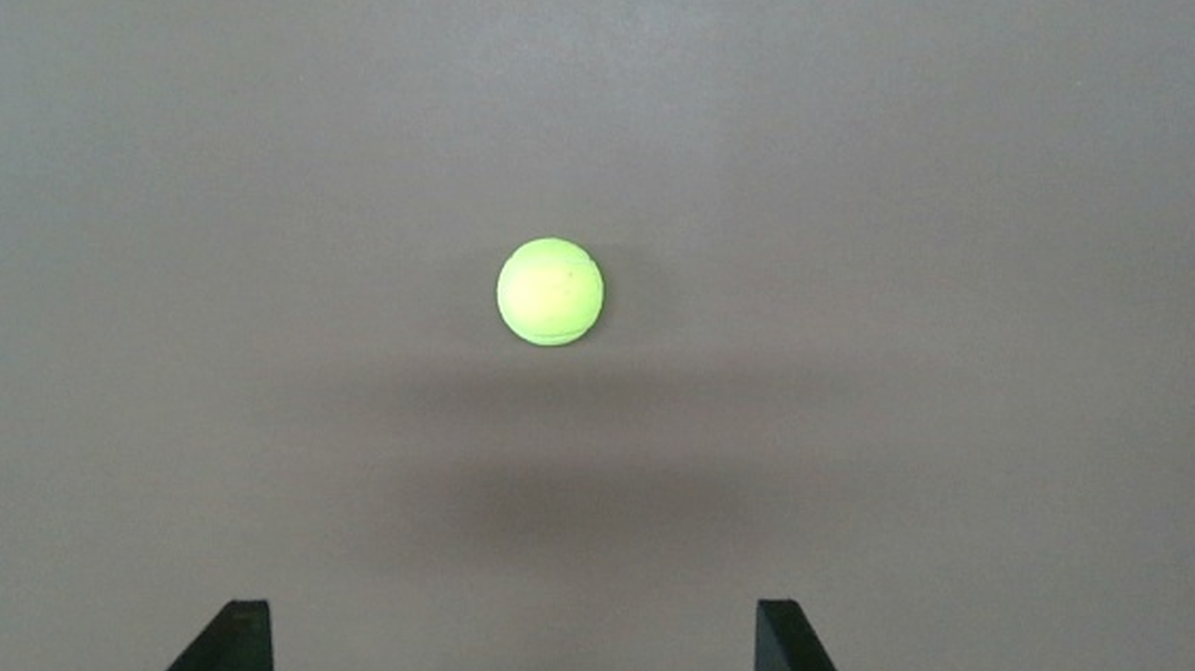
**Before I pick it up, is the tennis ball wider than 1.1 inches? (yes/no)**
Yes.

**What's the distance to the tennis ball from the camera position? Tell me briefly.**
Around 19.0 inches.

